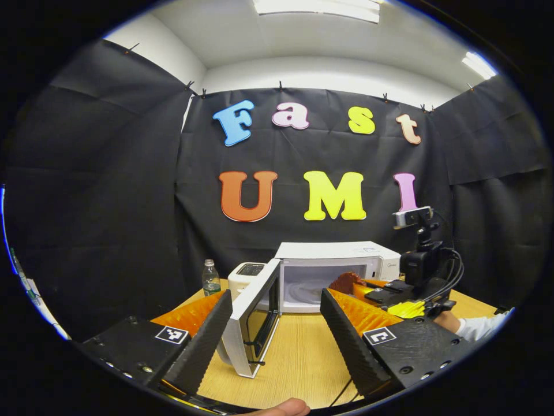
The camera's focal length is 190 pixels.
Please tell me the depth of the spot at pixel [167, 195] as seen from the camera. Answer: 807 millimetres
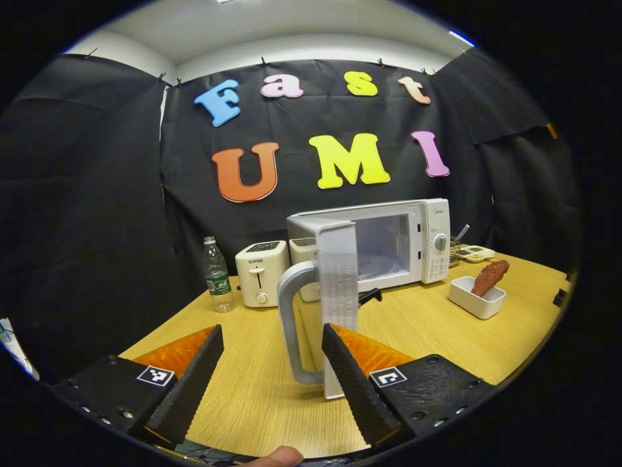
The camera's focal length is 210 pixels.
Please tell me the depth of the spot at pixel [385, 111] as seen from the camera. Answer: 855 millimetres
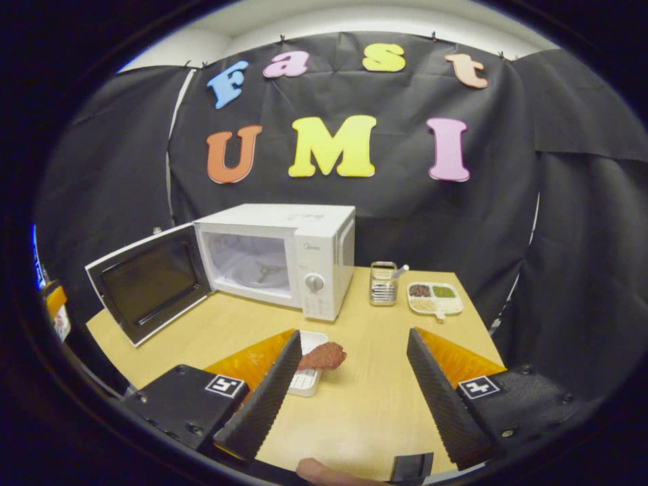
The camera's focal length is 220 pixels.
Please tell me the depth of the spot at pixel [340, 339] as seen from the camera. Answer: 433 millimetres
